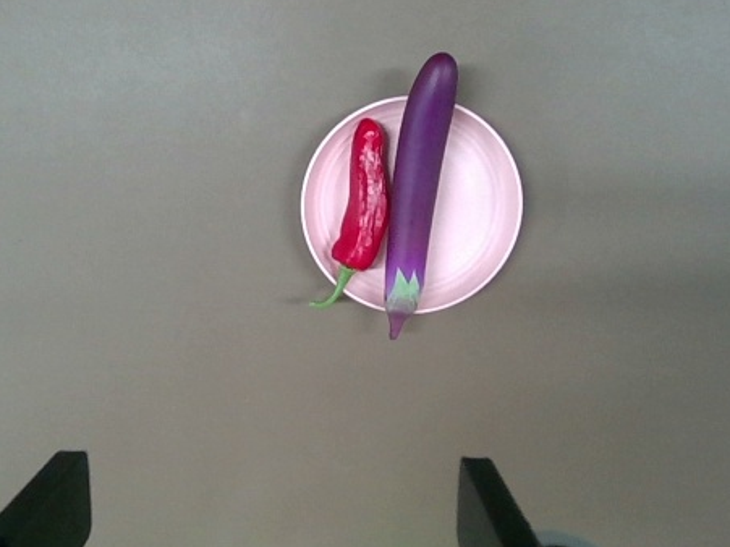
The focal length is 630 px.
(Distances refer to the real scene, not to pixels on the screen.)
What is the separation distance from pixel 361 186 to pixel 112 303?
0.284 meters

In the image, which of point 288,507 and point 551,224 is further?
point 288,507

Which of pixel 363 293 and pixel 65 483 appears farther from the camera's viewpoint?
pixel 363 293

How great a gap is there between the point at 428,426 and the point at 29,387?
0.423 meters

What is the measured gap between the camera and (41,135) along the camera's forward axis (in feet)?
1.900

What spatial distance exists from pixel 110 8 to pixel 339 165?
0.834ft

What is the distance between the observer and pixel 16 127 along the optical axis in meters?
0.577

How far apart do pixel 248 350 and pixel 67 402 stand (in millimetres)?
210

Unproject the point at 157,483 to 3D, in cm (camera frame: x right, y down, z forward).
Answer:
(-22.6, 22.9, 67.1)

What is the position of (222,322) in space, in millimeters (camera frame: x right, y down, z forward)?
(-144, 50, 625)

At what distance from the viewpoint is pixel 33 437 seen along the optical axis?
661mm

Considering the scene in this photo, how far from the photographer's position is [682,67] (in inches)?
22.11

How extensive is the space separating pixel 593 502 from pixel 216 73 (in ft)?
1.867

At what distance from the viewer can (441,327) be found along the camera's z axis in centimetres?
62.4

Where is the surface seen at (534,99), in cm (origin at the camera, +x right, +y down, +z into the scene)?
(15.1, -15.6, 57.0)

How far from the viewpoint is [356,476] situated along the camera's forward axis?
26.18 inches

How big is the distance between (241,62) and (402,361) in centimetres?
32.6

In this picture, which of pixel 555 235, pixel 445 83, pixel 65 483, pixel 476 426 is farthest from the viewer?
pixel 476 426

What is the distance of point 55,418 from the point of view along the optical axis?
654 mm

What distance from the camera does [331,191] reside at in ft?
1.914

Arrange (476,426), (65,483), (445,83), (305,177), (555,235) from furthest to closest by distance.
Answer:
(476,426)
(555,235)
(305,177)
(445,83)
(65,483)

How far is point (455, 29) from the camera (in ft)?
1.821

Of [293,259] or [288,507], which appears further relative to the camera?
[288,507]
